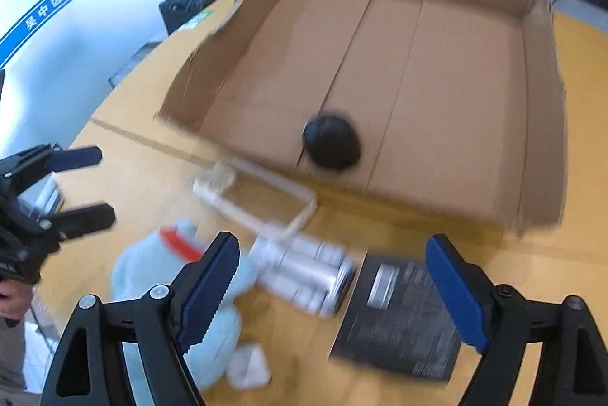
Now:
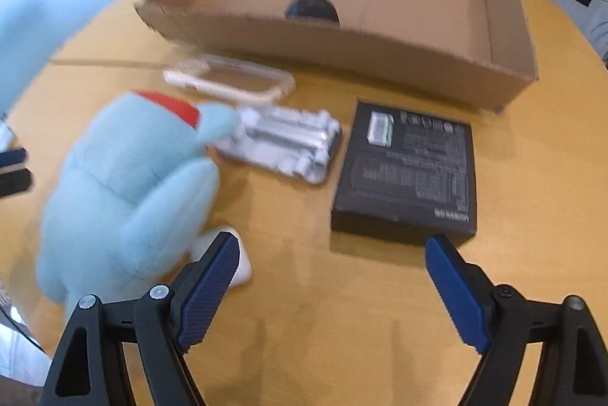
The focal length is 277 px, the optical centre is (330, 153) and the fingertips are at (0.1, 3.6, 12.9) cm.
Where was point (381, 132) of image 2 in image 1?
[381, 294]
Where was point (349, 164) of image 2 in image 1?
[349, 318]
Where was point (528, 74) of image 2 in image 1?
[551, 224]
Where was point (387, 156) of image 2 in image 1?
[383, 316]
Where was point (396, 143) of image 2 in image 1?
[394, 304]
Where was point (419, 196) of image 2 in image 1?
[402, 357]
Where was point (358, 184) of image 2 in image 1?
[352, 343]
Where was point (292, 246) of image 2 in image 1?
[303, 360]
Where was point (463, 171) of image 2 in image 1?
[452, 330]
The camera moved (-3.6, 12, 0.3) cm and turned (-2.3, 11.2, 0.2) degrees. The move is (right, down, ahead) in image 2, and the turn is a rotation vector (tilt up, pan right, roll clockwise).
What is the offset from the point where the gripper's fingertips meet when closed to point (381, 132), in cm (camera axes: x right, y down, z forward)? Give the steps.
In image 1: (381, 294)
Lens distortion: too large to triangulate
Depth by eye ≈ 19.8 cm
Right of the camera = (x - centre x) · depth / focal length = (381 - 330) · 19.8 / 277 = 3.6 cm
Down from the camera = (y - centre y) · depth / focal length = (132 - 153) · 19.8 / 277 = -1.5 cm
Offset = (right, down, depth) - fingertips = (3.6, -1.5, 19.8) - (0.1, 3.6, 12.9) = (3.5, -5.1, 6.9) cm
Is that point where the fingertips would close? no
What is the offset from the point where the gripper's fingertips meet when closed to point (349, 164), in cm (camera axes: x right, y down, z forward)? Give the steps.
In image 1: (349, 318)
Lens distortion: too large to triangulate
Depth by eye ≈ 18.3 cm
Right of the camera = (x - centre x) · depth / focal length = (349 - 330) · 18.3 / 277 = 1.3 cm
Down from the camera = (y - centre y) · depth / focal length = (164 - 153) · 18.3 / 277 = 0.7 cm
Offset = (right, down, depth) - fingertips = (1.3, 0.7, 18.3) - (0.1, 3.6, 12.9) = (1.2, -2.9, 5.4) cm
Is that point where the fingertips would close? no
